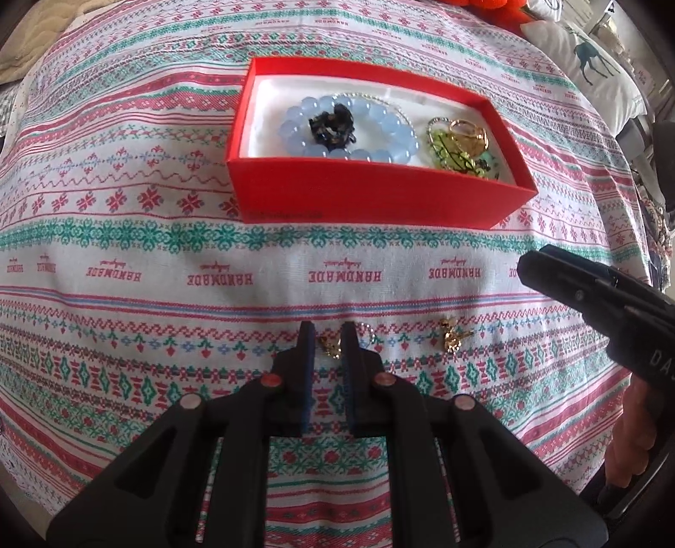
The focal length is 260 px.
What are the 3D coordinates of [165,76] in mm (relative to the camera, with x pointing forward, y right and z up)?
(145, -153, 177)

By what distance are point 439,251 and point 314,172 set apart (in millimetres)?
96

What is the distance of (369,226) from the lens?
154 millimetres

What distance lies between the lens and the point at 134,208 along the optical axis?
12.4cm

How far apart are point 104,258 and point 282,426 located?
145mm

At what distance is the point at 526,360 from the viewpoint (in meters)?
0.157

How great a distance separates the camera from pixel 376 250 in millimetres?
152

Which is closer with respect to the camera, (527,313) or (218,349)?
(218,349)

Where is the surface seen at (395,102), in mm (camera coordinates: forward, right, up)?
(147, 41, 116)

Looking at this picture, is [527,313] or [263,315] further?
[527,313]

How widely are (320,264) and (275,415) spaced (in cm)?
9.1

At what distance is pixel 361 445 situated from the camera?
0.384ft

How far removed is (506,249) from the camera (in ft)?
0.574

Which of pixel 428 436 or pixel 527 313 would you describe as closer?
pixel 428 436

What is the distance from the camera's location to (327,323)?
14.1 cm

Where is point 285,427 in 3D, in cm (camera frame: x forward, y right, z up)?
(6.6, -1.5, -4.5)

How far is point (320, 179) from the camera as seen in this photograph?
0.113 metres

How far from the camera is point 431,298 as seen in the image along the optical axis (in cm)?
15.6

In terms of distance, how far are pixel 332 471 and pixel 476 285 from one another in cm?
14.5

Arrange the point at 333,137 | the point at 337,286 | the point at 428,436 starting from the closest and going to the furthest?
the point at 428,436
the point at 333,137
the point at 337,286

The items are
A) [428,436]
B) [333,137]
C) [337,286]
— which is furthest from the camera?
[337,286]

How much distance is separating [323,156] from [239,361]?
11.3cm

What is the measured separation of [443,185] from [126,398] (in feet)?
0.694
